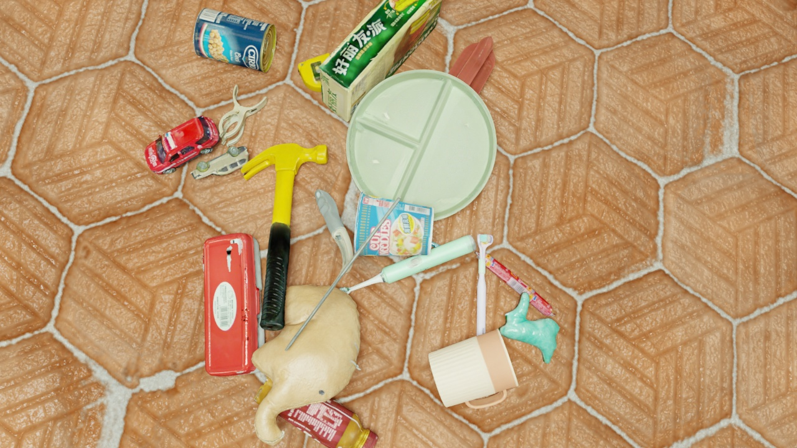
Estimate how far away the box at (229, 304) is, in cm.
82.6
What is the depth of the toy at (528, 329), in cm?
85.7
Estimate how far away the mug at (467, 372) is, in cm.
81.0
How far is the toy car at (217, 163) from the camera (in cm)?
86.5
